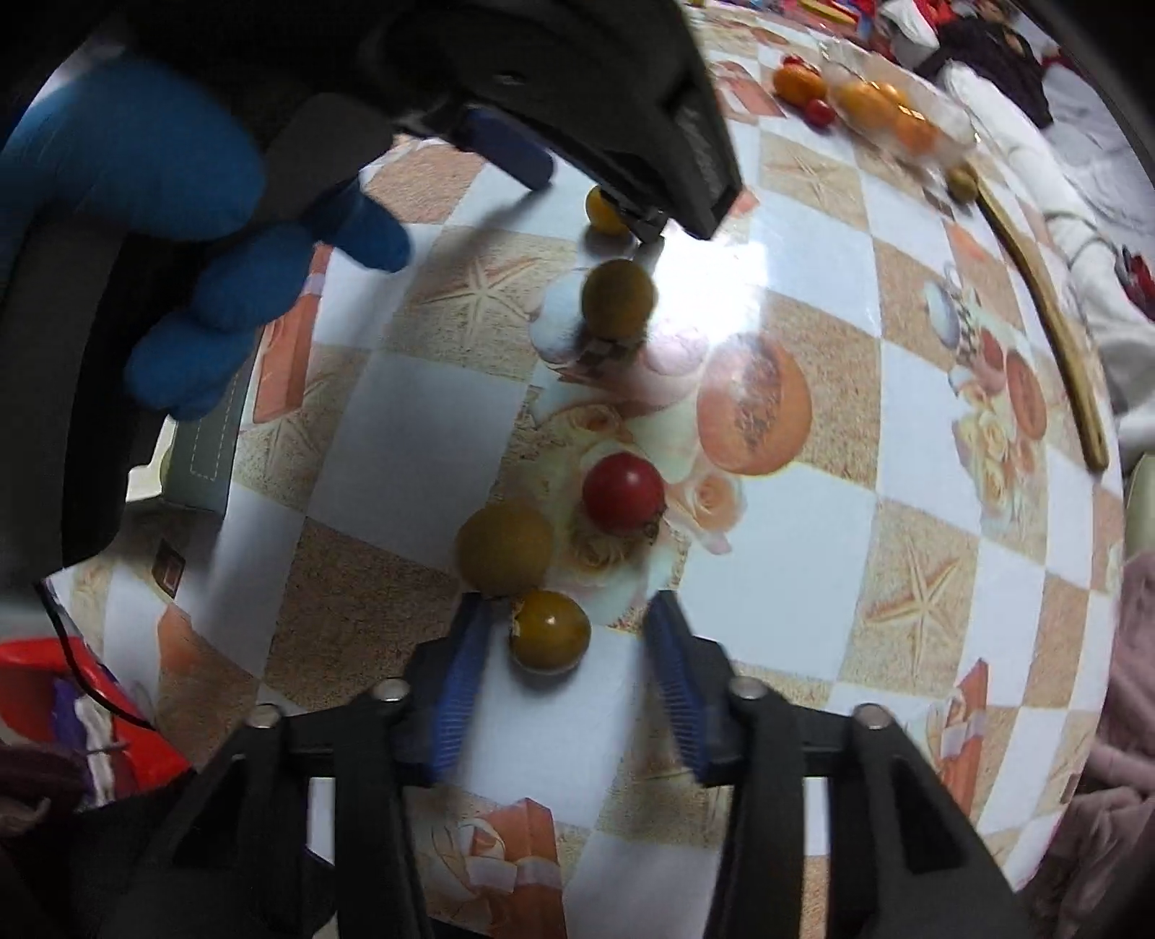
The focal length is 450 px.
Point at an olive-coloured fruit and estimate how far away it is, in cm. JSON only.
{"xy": [506, 547], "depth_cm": 10.9}
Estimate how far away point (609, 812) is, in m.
0.113
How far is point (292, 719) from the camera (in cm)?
7.0
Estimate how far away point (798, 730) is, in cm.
6.4
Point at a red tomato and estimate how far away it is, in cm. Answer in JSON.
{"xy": [623, 493], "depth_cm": 11.4}
